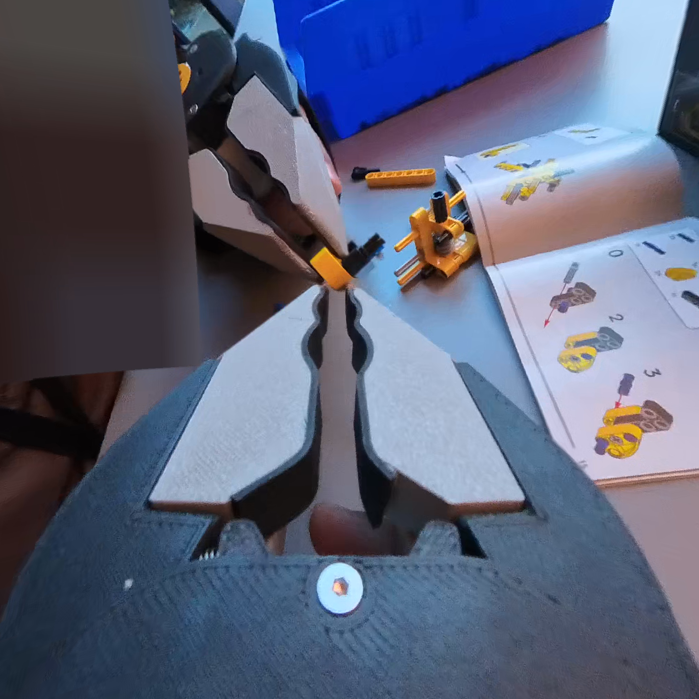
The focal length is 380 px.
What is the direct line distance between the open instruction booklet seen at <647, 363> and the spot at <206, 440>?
Between the open instruction booklet seen at <647, 363> and the spot at <206, 440>, the distance is 17.7 cm.
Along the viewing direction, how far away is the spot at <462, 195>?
The distance from the camera to the spot at <462, 195> comes out to 22.0 cm.
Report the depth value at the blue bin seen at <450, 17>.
The distance from the camera to the blue bin seen at <450, 17> comes out to 30.0 cm.
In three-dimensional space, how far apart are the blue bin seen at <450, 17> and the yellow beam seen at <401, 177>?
The 3D distance between the blue bin seen at <450, 17> and the yellow beam seen at <401, 177> comes to 15.0 cm.
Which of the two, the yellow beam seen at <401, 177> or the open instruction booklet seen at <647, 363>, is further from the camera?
Between the open instruction booklet seen at <647, 363> and the yellow beam seen at <401, 177>, the one that lies farther from the camera is the yellow beam.
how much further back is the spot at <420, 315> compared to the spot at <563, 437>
Seen from the camera, the spot at <420, 315> lies further off than the spot at <563, 437> by about 5.8 cm.
